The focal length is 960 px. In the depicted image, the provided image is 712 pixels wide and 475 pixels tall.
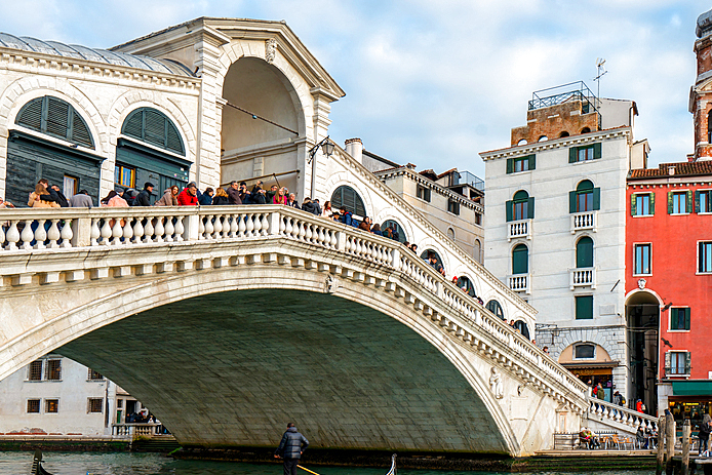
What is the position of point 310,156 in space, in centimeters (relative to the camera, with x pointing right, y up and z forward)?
(-93, 165, 1971)

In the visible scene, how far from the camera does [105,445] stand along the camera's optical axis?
2994 cm

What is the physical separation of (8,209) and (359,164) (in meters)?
12.3

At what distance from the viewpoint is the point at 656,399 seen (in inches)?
1149

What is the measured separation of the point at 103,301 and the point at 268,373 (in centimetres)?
1077

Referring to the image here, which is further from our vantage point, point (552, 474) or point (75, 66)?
point (552, 474)

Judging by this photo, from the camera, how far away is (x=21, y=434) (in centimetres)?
3224

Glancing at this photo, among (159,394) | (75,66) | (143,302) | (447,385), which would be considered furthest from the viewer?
(159,394)

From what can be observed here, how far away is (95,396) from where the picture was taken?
107 ft

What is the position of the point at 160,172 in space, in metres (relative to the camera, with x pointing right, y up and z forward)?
(-3.25, 1.08, 16.21)

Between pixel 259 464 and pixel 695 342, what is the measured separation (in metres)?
12.5

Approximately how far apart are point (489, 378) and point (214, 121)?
7.76 meters

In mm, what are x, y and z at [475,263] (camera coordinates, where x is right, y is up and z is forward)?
(3169, -680, 25459)

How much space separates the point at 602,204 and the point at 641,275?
234 centimetres

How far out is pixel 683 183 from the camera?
27.5 meters

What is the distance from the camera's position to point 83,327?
11.5m

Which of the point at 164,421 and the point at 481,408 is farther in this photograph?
the point at 164,421

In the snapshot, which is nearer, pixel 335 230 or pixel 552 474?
pixel 335 230

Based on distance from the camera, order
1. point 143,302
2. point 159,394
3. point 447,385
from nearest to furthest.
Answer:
point 143,302 < point 447,385 < point 159,394

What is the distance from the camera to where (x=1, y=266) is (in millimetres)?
10265

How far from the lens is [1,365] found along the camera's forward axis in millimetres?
10499

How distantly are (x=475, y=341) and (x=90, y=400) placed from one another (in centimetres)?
1788

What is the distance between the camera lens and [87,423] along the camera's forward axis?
106ft
